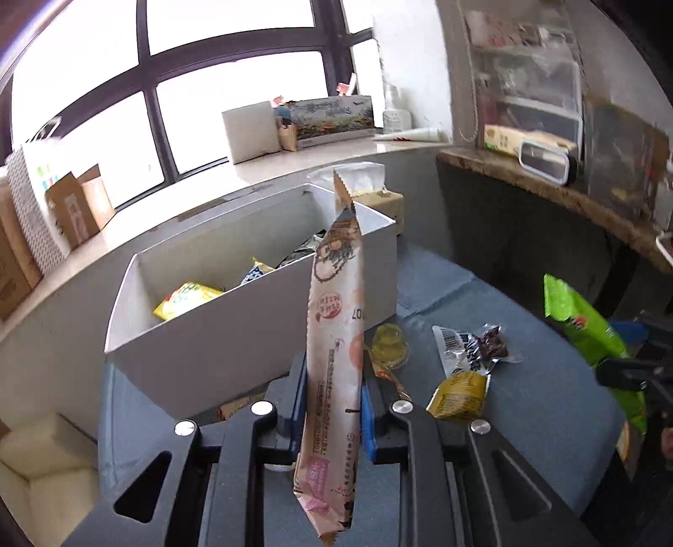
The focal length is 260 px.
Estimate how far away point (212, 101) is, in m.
0.680
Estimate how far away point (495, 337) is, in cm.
24.0
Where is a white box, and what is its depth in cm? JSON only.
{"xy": [192, 361], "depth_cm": 19.4}
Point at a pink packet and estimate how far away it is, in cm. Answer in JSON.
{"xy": [330, 441], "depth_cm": 8.8}
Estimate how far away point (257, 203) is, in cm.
35.5
